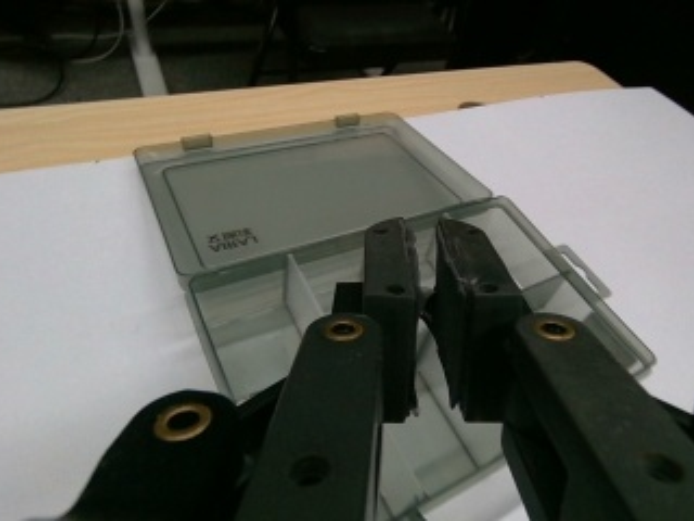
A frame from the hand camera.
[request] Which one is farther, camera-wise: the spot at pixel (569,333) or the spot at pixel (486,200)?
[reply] spot at pixel (486,200)
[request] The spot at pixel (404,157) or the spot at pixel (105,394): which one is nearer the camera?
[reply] spot at pixel (105,394)
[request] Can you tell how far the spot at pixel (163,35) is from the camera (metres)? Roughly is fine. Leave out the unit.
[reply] 1.67
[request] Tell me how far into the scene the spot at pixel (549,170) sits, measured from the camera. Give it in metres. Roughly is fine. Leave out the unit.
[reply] 0.39
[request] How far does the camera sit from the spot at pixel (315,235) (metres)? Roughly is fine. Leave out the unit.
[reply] 0.28
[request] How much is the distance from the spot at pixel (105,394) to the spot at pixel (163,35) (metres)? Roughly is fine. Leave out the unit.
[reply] 1.75
